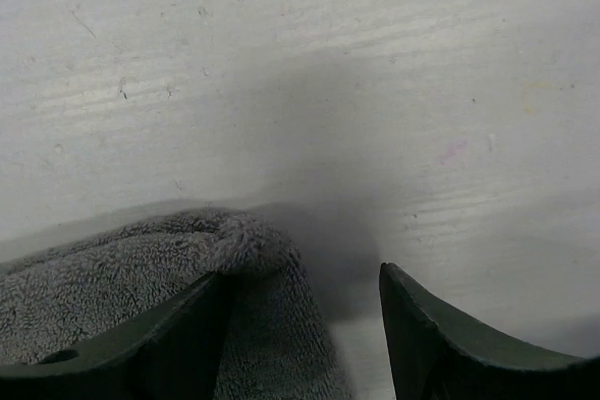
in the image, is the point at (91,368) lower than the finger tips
yes

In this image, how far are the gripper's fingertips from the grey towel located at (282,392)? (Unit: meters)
0.057

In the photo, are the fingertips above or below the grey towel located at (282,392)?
above

